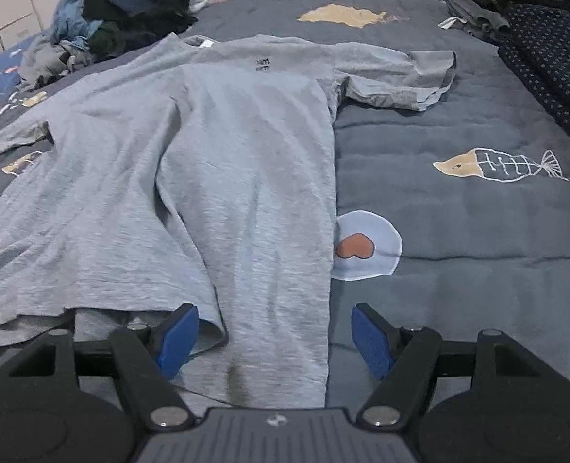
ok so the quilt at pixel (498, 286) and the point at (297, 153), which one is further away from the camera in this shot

point at (297, 153)

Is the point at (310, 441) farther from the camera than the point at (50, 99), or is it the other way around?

point at (50, 99)

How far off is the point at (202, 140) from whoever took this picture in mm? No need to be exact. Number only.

298

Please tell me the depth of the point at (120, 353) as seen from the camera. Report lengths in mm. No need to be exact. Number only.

76

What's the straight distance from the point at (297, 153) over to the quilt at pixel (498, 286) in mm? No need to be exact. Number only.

200

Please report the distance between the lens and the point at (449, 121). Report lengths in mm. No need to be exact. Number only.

346

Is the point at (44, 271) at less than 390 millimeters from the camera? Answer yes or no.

Yes

